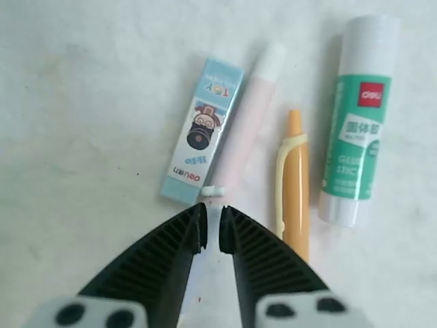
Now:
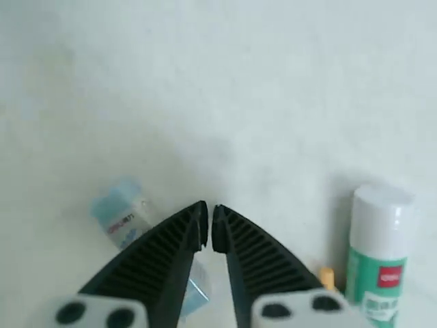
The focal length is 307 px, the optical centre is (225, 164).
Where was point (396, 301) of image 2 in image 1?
[376, 125]
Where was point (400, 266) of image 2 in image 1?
[383, 85]
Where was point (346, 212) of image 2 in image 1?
[333, 49]
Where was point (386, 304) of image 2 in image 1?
[366, 126]
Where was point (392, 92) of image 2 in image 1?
out of view
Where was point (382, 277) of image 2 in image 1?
[363, 94]
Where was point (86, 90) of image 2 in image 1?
out of view
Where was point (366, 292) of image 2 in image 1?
[347, 115]
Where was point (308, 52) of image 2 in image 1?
out of view
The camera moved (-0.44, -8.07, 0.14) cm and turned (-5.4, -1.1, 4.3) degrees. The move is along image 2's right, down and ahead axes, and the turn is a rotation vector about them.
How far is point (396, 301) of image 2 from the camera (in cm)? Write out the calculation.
In image 1: (376, 125)
Lens distortion: small
Without the rotation = (376, 125) rotated by (5.4, 1.1, -4.3) degrees = (382, 83)
Shift in y = 83 - 301 = -218 px
Pixels from centre = 83 - 164 = -81 px
Depth = (focal length * move down - pixels from centre * move ahead) / shift = (307 * (-8.07) - (-81) * 0.14) / (-218) = (-2477.49 - (-11.34)) / (-218) = -2466.15 / (-218) = 11.3 cm
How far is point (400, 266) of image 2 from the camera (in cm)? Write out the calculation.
In image 1: (383, 85)
Lens distortion: small
Without the rotation = (383, 85) rotated by (5.4, 1.1, -4.3) degrees = (388, 40)
Shift in y = 40 - 266 = -226 px
Pixels from centre = 40 - 164 = -124 px
Depth = (focal length * move down - pixels from centre * move ahead) / shift = (307 * (-8.07) - (-124) * 0.14) / (-226) = (-2477.49 - (-17.36)) / (-226) = -2460.13 / (-226) = 10.9 cm
